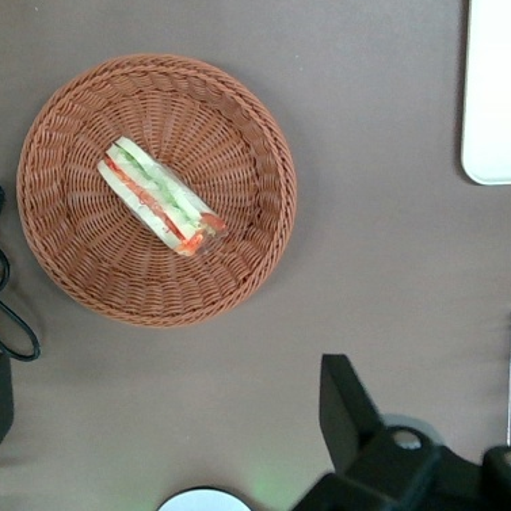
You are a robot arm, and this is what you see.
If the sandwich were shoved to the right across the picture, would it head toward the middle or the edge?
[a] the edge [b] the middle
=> [b]
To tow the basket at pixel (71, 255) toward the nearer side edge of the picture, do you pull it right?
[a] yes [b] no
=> [b]
